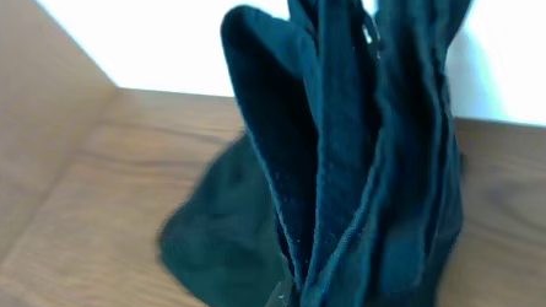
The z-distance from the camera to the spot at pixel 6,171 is five hundred seventy-two millimetres.
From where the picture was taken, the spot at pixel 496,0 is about three hundred twenty-nine millimetres away.
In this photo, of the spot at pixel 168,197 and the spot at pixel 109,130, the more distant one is the spot at pixel 109,130.
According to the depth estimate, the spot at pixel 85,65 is six hundred fifty-three millimetres from the camera.
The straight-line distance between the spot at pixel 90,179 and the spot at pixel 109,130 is eighty-nine millimetres.
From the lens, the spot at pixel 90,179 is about six hundred sixteen millimetres away.
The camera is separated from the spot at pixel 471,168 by four hundred twenty-six millimetres.
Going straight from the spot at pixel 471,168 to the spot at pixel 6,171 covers five hundred ninety-seven millimetres.
